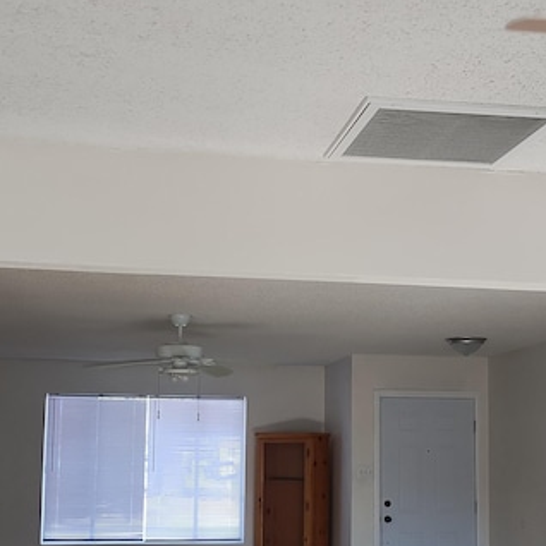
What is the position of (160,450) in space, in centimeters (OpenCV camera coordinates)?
(-105, 166, 880)

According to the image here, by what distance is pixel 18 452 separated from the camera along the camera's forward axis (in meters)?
8.62

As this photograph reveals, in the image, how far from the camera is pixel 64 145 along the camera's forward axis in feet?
9.66

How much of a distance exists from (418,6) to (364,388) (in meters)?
6.15

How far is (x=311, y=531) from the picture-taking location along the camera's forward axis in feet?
26.8

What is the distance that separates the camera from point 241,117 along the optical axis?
2754mm

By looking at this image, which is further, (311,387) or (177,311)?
(311,387)

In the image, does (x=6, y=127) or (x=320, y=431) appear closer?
(x=6, y=127)

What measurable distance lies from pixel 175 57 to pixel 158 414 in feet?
22.3

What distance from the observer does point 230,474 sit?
349 inches

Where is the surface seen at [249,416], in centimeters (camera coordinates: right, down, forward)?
(-22, 136, 894)

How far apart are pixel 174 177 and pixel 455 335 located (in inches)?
164

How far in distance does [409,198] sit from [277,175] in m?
0.43

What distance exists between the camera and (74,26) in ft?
7.28

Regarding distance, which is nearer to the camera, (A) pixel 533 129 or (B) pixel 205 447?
(A) pixel 533 129

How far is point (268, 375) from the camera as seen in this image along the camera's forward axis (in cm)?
903

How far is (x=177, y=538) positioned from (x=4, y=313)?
140 inches

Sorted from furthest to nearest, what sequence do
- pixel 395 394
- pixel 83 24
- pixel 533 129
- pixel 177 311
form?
1. pixel 395 394
2. pixel 177 311
3. pixel 533 129
4. pixel 83 24

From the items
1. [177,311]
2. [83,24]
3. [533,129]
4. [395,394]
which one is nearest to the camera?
[83,24]

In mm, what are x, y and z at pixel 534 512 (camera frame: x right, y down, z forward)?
(2004, 1830, 7064)

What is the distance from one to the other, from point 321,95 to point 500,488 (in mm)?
5957

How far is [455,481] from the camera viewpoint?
8.03 metres

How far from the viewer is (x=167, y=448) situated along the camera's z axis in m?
8.81
